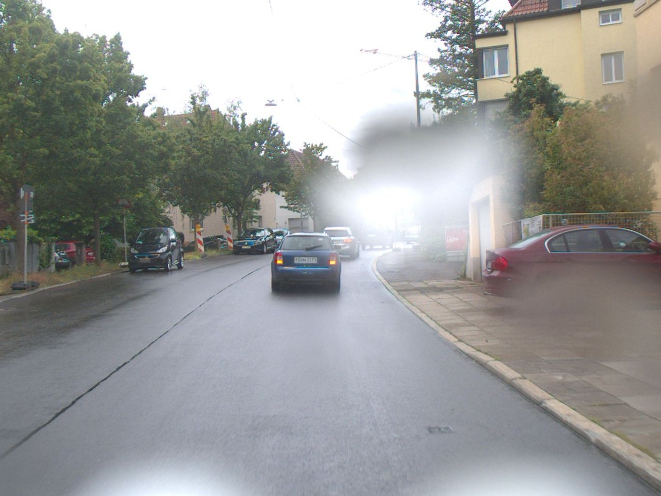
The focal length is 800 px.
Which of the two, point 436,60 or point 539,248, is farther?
point 436,60

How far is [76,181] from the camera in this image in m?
27.8

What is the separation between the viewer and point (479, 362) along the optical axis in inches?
369

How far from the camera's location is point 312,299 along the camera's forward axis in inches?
683

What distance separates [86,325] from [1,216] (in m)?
28.1

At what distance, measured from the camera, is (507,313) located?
13.6 m

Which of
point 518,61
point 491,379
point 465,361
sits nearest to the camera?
point 491,379

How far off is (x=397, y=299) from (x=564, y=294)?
4697 mm

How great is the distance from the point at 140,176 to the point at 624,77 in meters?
26.7

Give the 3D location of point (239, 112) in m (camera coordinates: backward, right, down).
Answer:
(-56.29, -6.45, -9.12)

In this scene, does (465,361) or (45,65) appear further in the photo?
(45,65)

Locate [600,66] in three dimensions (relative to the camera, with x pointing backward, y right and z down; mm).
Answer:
(-43867, 14861, -9543)

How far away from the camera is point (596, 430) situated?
6.00 metres

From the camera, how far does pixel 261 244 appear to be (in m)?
45.8

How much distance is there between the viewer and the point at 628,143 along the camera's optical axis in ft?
54.2

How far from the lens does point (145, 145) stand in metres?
28.9

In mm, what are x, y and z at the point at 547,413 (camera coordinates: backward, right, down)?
(-6783, 1825, 1330)

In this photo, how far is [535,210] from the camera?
16.7m

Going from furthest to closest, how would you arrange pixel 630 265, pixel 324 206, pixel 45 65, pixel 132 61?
pixel 324 206 > pixel 132 61 > pixel 45 65 > pixel 630 265

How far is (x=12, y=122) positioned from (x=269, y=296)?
917cm

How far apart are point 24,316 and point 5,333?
8.04 ft

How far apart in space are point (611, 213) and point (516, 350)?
7.76 meters

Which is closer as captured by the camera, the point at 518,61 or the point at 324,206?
the point at 518,61
